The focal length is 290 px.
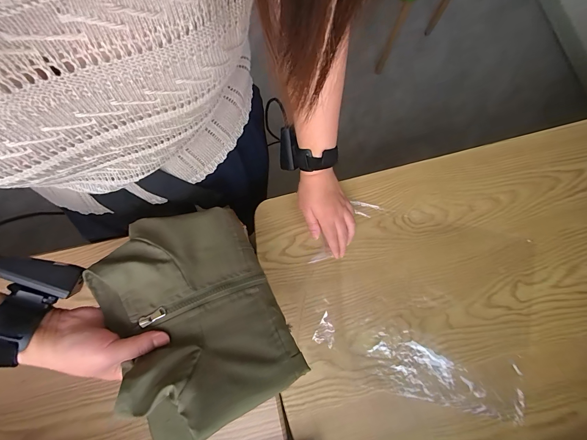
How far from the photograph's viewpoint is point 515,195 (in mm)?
564

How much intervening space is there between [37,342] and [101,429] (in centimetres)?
30.9

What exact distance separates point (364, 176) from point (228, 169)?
26.1 centimetres

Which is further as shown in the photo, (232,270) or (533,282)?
(533,282)

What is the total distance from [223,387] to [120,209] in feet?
0.825

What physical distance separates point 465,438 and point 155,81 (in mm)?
623

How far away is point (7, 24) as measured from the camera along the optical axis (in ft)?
0.422

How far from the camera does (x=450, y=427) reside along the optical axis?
0.465m

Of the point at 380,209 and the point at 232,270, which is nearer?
the point at 232,270

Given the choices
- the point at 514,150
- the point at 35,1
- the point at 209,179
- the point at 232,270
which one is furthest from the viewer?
the point at 514,150

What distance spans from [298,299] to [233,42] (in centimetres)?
38.2

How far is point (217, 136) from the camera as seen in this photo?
1.216 feet

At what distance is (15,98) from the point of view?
14.7cm

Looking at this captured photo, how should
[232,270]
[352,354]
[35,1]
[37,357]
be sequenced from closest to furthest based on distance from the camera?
[35,1] → [37,357] → [232,270] → [352,354]

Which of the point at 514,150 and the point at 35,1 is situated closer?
the point at 35,1

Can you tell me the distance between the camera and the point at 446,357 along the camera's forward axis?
1.613 feet

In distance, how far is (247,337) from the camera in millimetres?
329

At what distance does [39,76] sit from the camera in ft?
0.482

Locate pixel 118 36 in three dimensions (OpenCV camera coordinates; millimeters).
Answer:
(-90, -94, 151)

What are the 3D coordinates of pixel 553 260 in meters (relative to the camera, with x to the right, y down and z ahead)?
(0.453, 0.072, 0.528)

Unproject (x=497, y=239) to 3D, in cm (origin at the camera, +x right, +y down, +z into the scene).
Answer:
(35.6, 3.5, 52.7)

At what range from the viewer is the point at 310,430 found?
1.502ft

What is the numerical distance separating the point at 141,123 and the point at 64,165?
6.2 centimetres
